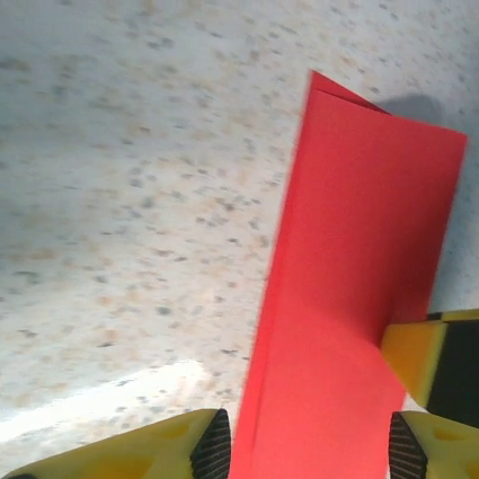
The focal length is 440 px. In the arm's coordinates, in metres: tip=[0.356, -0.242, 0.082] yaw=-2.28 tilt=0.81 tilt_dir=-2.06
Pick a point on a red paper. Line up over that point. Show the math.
Red paper: at (374, 175)
Going straight down, the gripper lands at: (151, 328)
Error right in the picture ≈ 0.102 m
Error up in the picture ≈ 0.041 m
Picture right, in the arm's axes = (cos(yaw), sin(yaw)) = (cos(-2.28), sin(-2.28)) = (-0.651, -0.759)
Picture up, in the arm's axes = (-sin(yaw), cos(yaw)) = (0.759, -0.651)
Move = error right × picture right + error up × picture up = 0.102 × (-0.651, -0.759) + 0.041 × (0.759, -0.651) = (-0.035, -0.104) m
Goal = tip + move = (0.356, -0.242) + (-0.035, -0.104) = (0.321, -0.346) m
Length of the move = √((-0.035)² + (-0.104)²) = 0.110 m
Lined up already (within 0.02 m)? 0.110 ≥ 0.02, so no
